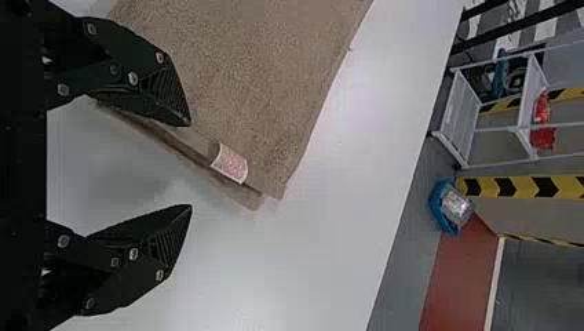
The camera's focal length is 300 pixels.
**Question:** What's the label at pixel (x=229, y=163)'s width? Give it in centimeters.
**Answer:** about 1.9 centimetres

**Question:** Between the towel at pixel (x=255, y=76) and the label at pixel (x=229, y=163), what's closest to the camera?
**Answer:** the label

